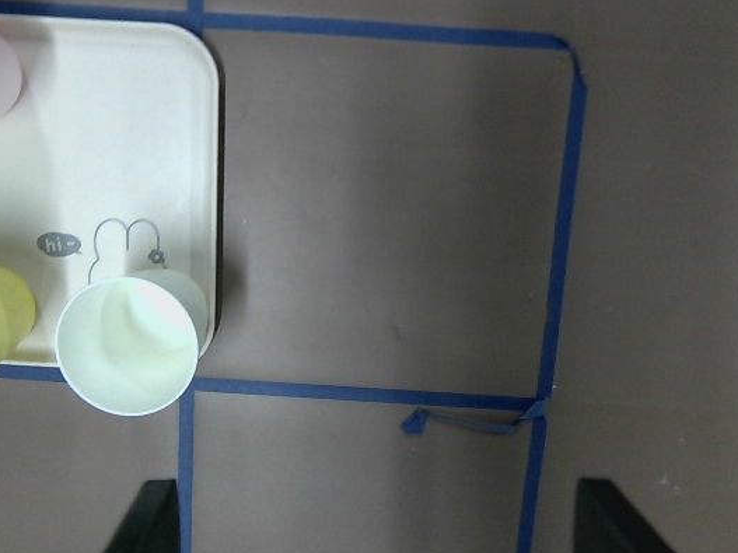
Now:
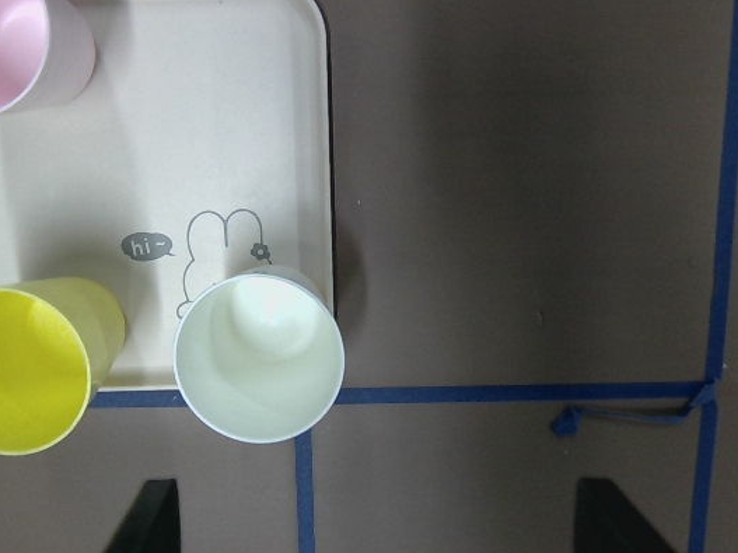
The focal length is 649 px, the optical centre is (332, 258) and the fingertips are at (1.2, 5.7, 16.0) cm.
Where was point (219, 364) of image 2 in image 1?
[107, 350]
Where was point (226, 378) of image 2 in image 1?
[112, 362]
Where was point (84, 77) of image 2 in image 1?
[12, 99]
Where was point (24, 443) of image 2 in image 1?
out of view
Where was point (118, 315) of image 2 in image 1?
[28, 301]
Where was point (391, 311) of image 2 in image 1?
[268, 316]
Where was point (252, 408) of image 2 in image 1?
[127, 388]
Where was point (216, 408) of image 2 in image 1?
[94, 385]
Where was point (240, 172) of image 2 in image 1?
[142, 189]
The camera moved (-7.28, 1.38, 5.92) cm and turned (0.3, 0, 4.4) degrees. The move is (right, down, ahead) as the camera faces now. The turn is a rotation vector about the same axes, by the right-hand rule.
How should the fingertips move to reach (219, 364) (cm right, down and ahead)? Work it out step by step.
In image 1: (107, 350)
Lens distortion: small
Without the rotation = (107, 350) rotated by (-0.3, 0, -4.4) degrees = (115, 370)
Parallax in x = 115 - 219 = -104 px
Pixels from centre = 115 - 332 = -217 px
Depth = (focal length * move right - pixels from centre * move ahead) / parallax = (649 * (-7.28) - (-217) * 5.92) / (-104) = (-4724.72 - (-1284.64)) / (-104) = -3440.08 / (-104) = 33.1 cm
Right of the camera = (x - centre x) * depth / focal length = (219 - 332) * 33.1 / 649 = -5.8 cm
Down from the camera = (y - centre y) * depth / focal length = (364 - 258) * 33.1 / 649 = 5.4 cm
From the fingertips = (right, down, depth) - fingertips = (-5.8, 5.4, 33.1) - (1.2, 5.7, 16.0) = (-7.0, -0.3, 17.1) cm
Would the fingertips close on that exact spot? no
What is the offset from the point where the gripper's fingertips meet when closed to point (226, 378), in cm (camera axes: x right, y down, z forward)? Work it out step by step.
In image 1: (112, 362)
Lens distortion: small
Without the rotation = (112, 362) rotated by (-0.3, 0, -4.4) degrees = (121, 382)
Parallax in x = 121 - 226 = -105 px
Pixels from centre = 121 - 332 = -211 px
Depth = (focal length * move right - pixels from centre * move ahead) / parallax = (649 * (-7.28) - (-211) * 5.92) / (-105) = (-4724.72 - (-1249.12)) / (-105) = -3475.6 / (-105) = 33.1 cm
Right of the camera = (x - centre x) * depth / focal length = (226 - 332) * 33.1 / 649 = -5.4 cm
Down from the camera = (y - centre y) * depth / focal length = (378 - 258) * 33.1 / 649 = 6.1 cm
From the fingertips = (right, down, depth) - fingertips = (-5.4, 6.1, 33.1) - (1.2, 5.7, 16.0) = (-6.6, 0.4, 17.1) cm
Would the fingertips close on that exact spot? no
